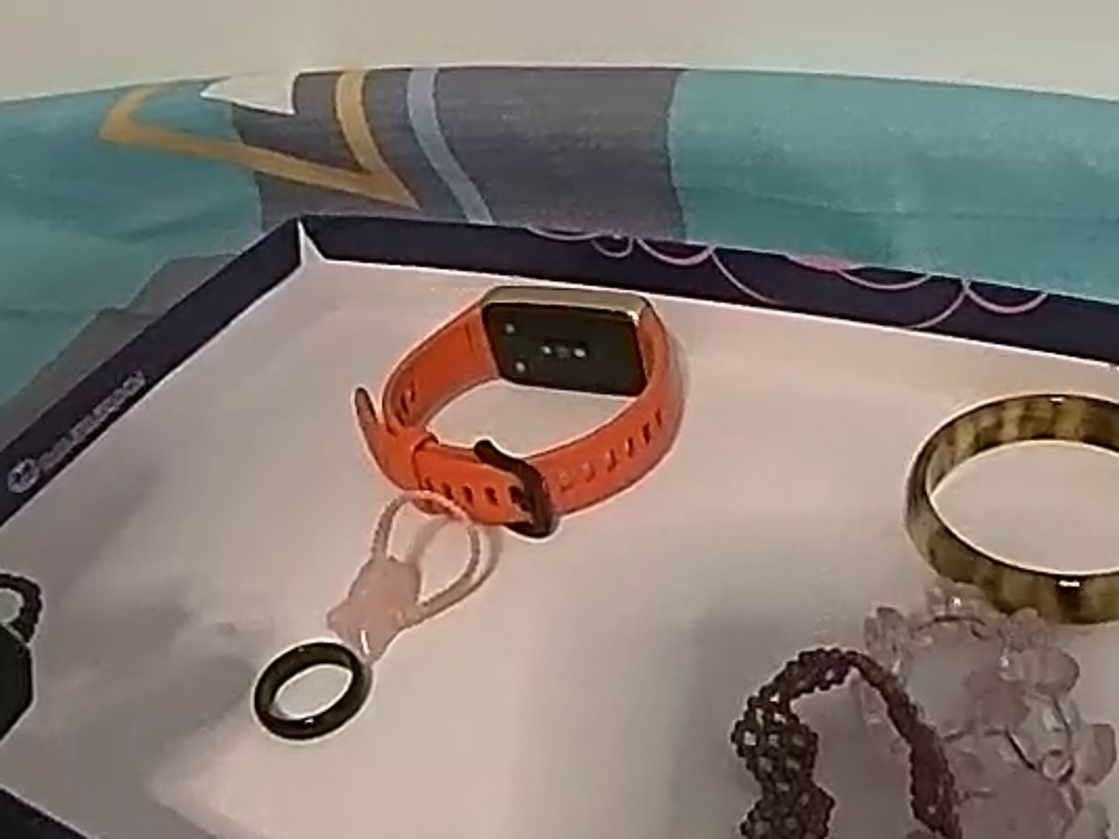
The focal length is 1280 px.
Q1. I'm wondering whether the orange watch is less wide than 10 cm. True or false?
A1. True

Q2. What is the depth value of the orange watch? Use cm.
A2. 29.4 cm

